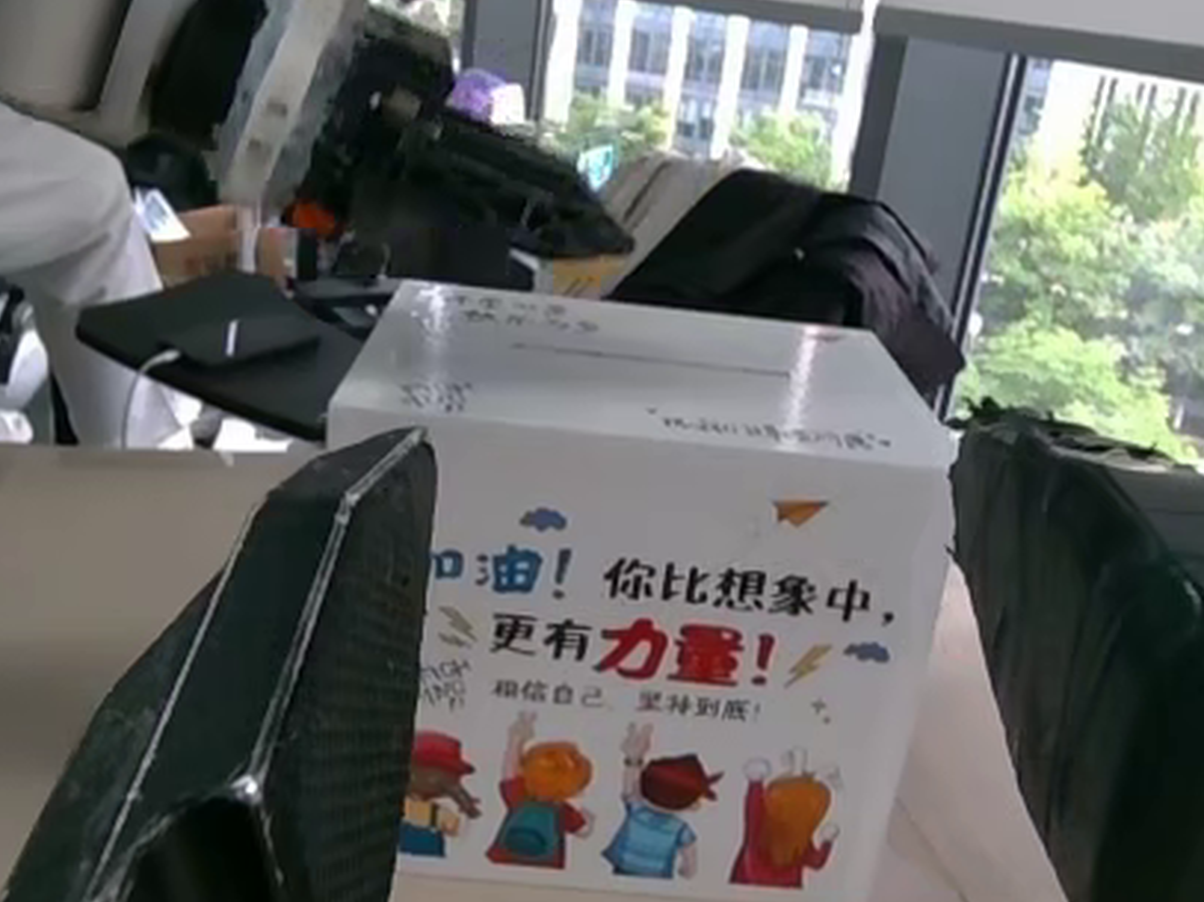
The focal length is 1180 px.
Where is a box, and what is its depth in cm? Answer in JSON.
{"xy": [649, 607], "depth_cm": 30.8}
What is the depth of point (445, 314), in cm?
37.0
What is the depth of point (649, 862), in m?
0.323
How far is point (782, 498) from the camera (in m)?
0.299
